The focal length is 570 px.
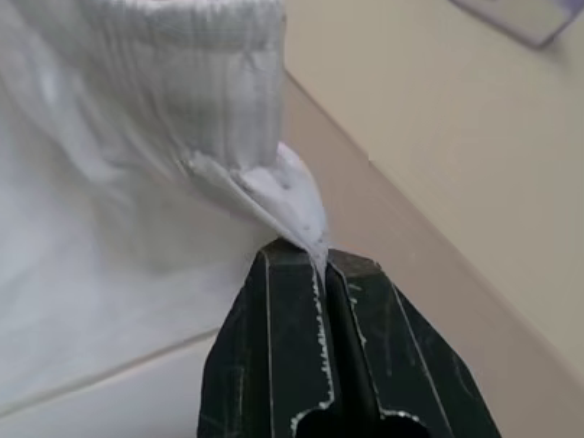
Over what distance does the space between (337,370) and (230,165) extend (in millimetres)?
33

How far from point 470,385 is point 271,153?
0.136 ft

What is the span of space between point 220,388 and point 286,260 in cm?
2.2

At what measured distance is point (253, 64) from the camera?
0.078 m

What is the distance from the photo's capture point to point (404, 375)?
0.063m

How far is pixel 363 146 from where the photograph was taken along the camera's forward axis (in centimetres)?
32.6

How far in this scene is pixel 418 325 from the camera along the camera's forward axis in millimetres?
69

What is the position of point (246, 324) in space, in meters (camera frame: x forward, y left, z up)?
(0.069, 0.005, -0.013)

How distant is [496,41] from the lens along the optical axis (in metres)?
0.454

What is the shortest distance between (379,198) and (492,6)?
0.235 meters

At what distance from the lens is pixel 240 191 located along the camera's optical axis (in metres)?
0.083

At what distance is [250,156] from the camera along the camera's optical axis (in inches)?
3.29

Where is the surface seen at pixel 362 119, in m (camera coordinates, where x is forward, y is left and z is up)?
(0.336, -0.040, 0.058)

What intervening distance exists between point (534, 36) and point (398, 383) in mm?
473

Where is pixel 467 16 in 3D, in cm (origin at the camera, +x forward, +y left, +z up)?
(45.4, -13.6, 15.7)

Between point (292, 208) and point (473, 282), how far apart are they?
257 mm

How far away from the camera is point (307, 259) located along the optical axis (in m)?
0.079

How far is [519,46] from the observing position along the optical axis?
1.526 ft
